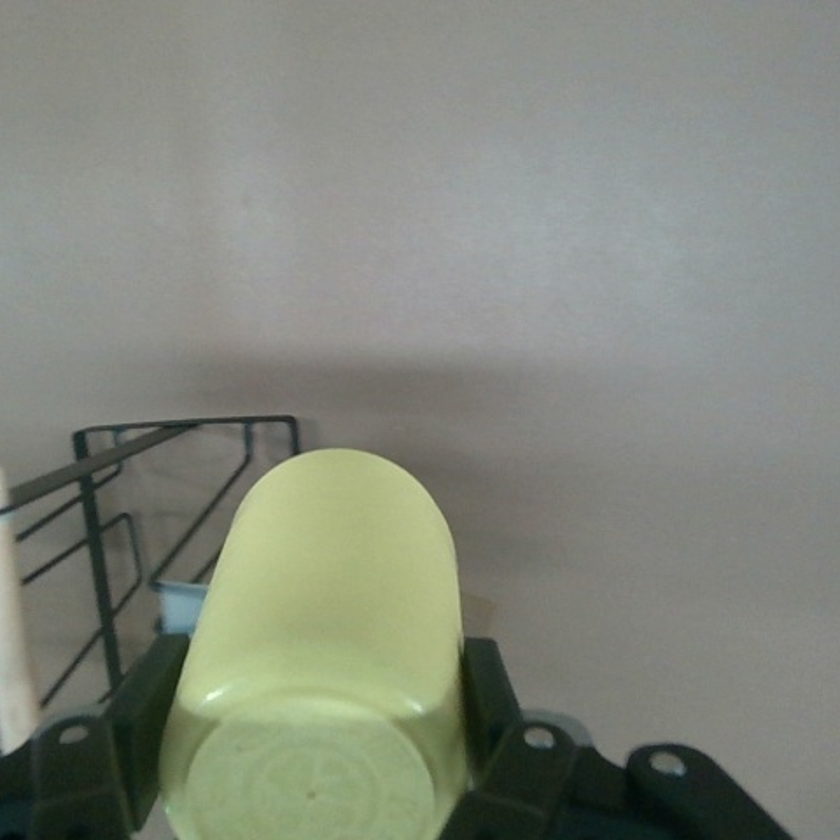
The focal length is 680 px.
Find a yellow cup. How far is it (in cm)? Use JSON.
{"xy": [314, 727], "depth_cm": 11.6}
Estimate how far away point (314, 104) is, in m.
0.353
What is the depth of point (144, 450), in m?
0.381
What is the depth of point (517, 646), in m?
0.387
